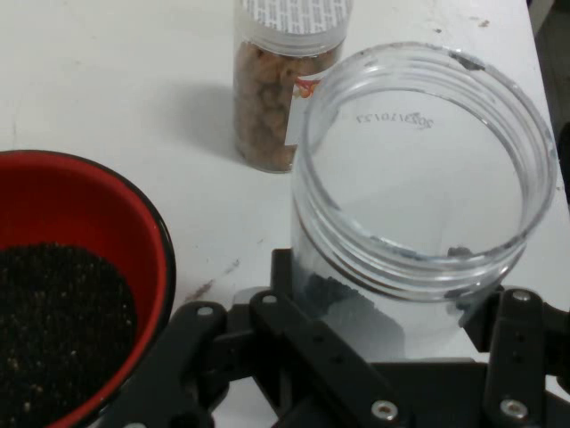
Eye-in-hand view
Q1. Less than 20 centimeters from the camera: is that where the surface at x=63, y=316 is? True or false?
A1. False.

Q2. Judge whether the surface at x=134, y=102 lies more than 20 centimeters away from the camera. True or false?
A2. True.

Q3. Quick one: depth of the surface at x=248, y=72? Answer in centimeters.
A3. 31.3 centimeters.

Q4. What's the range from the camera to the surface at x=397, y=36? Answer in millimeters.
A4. Approximately 464 millimeters.

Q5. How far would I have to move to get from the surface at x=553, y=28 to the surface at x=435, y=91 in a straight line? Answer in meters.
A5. Around 1.436 meters.

